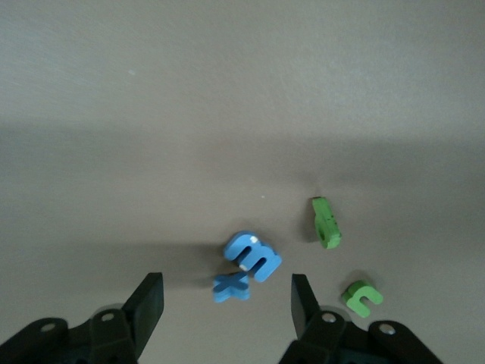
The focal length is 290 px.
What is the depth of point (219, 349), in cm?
22.6
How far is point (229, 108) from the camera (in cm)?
18.4
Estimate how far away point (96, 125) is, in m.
0.177
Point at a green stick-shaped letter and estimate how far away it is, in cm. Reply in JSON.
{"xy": [325, 222], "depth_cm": 19.0}
